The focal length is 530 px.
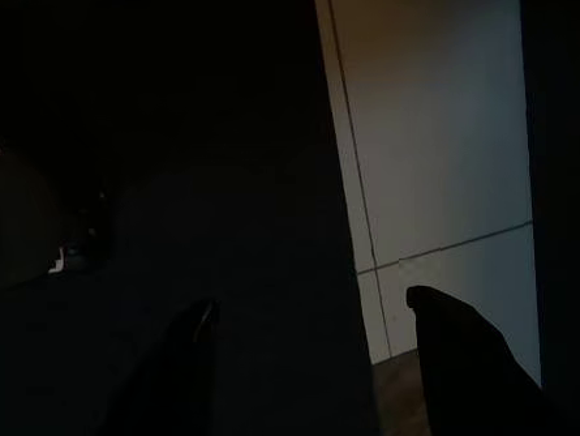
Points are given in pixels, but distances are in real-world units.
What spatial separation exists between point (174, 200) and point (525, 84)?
482 mm

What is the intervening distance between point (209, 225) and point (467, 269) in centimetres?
38.8

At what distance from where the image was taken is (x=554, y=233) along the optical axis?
0.74 meters

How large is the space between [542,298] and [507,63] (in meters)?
0.36

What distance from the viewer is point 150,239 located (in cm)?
63.1

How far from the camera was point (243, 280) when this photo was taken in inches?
26.73

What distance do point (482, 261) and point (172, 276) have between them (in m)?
0.45

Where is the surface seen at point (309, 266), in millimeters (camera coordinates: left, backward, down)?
(-26, -703, 65)

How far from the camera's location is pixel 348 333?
744mm

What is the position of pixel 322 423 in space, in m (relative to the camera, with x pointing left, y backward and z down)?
(-0.048, -0.769, 0.301)

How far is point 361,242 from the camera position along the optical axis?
0.72 meters

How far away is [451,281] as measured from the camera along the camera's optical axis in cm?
77.8

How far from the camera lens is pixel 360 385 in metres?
0.77

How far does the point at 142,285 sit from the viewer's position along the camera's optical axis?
2.102 ft

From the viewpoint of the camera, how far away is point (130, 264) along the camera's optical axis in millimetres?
631

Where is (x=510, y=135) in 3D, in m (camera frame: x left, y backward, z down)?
(-0.306, -0.745, -0.115)

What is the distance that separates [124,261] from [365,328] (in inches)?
13.69

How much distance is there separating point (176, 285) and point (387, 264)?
290 millimetres
